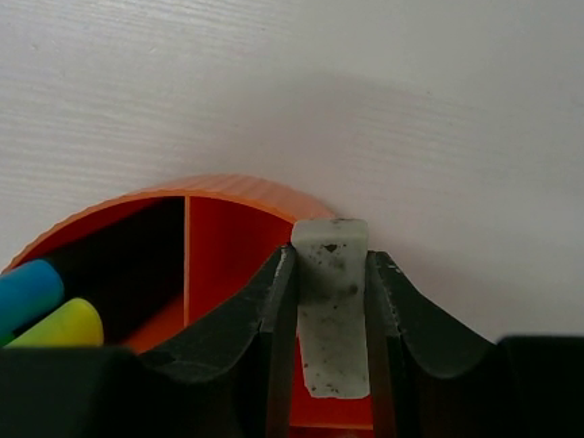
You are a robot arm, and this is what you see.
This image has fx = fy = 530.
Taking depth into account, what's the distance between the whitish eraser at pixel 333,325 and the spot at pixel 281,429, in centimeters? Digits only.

4.0

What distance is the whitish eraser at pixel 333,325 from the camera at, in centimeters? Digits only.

14.5

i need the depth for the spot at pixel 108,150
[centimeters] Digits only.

25.9

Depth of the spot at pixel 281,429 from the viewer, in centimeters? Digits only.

11.0

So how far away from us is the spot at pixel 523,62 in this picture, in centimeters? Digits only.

23.8

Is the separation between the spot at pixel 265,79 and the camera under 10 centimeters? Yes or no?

No

